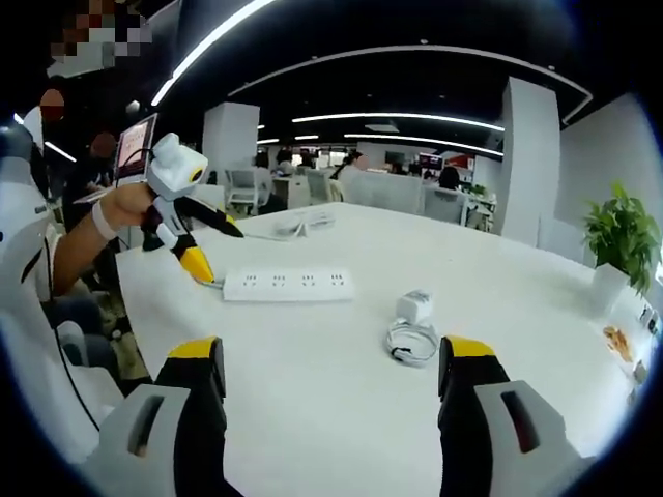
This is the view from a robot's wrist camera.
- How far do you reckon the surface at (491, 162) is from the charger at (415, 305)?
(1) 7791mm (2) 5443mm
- (2) 5443mm
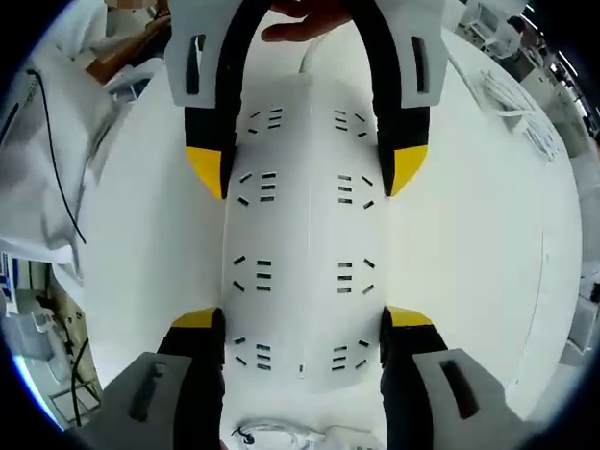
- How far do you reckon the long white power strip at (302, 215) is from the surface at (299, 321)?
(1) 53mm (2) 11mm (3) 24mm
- (1) 53mm
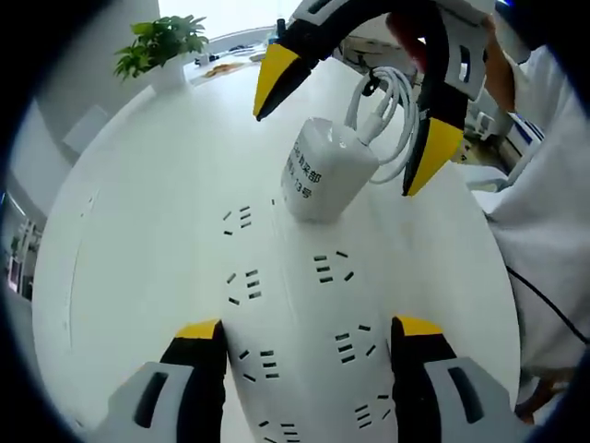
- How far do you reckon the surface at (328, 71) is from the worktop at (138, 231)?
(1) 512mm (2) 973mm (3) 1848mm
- (1) 512mm
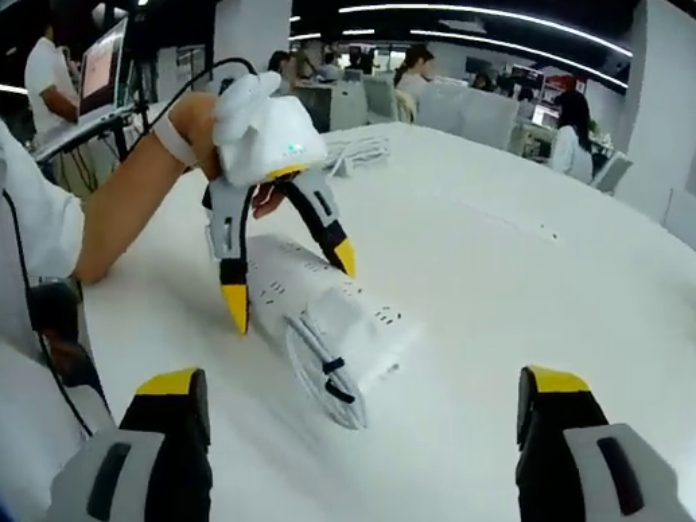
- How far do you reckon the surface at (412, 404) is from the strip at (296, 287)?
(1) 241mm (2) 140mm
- (2) 140mm
